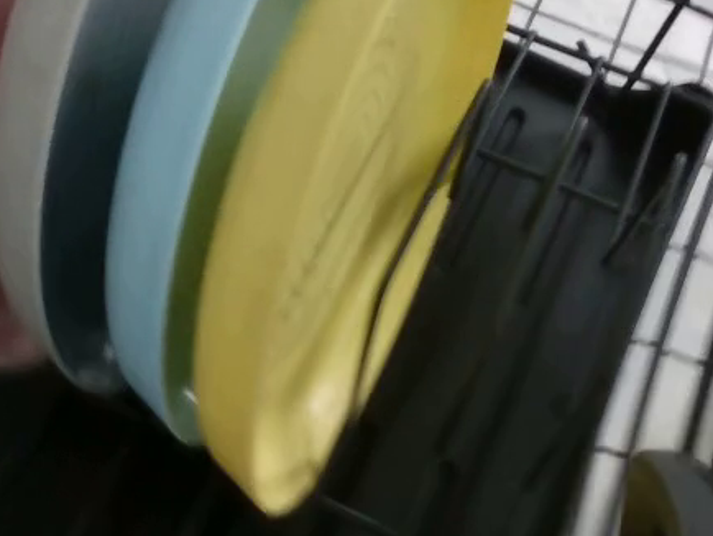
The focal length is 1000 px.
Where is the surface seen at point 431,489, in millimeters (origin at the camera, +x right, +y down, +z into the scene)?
(25, 75, 339)

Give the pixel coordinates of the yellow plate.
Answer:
[335, 194]

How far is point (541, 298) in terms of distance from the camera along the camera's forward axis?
381 mm

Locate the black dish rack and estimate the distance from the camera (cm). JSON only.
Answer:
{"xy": [516, 295], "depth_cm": 38.1}

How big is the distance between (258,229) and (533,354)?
19.4 centimetres

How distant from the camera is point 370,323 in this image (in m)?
0.317

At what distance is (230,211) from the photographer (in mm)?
201

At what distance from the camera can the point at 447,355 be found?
365 millimetres

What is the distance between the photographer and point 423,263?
35.2cm

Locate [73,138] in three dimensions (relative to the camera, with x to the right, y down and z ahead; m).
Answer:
(-0.059, -0.027, 0.207)

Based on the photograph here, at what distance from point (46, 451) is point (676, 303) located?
0.242 m

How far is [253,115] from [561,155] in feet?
0.783

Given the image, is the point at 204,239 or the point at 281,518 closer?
the point at 204,239

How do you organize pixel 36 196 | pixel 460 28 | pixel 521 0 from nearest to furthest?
pixel 36 196, pixel 460 28, pixel 521 0

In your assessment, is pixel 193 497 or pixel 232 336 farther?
pixel 193 497

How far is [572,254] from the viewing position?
0.394 m

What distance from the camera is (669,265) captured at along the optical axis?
0.406 meters

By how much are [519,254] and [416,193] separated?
7.7 centimetres

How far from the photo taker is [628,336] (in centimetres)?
37.8
